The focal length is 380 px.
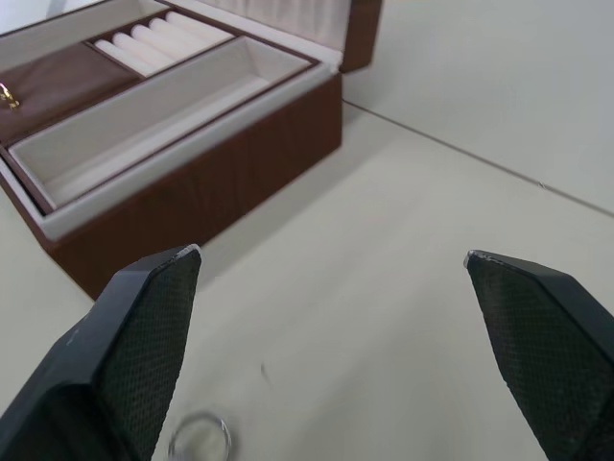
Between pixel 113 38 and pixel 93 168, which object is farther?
pixel 113 38

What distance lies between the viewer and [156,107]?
0.682 ft

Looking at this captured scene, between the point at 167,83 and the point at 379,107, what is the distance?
0.146m

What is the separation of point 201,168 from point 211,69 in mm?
85

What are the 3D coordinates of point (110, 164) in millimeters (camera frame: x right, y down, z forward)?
(-101, -34, 193)

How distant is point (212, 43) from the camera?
0.230 m

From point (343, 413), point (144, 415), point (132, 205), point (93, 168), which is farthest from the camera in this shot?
point (93, 168)

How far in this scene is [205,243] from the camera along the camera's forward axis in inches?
7.71

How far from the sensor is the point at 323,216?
20.5 cm

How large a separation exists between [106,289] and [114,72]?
18.4 centimetres

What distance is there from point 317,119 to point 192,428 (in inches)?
6.32

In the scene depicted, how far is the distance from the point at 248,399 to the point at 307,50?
0.188 meters

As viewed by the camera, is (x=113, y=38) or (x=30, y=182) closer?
(x=30, y=182)

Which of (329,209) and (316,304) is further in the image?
(329,209)

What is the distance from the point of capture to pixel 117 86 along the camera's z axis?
19.6 cm

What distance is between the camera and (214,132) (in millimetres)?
168

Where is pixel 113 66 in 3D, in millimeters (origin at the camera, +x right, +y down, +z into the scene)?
(-110, -93, 212)

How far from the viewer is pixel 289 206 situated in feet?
0.697

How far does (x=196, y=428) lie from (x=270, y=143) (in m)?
0.132

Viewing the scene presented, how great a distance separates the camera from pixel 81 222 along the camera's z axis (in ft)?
0.472

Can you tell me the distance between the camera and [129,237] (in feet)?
0.524

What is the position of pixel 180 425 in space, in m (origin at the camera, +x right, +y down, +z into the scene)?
(-0.047, 0.073, 0.138)

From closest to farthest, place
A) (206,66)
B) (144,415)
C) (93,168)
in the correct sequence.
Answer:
(144,415) < (93,168) < (206,66)
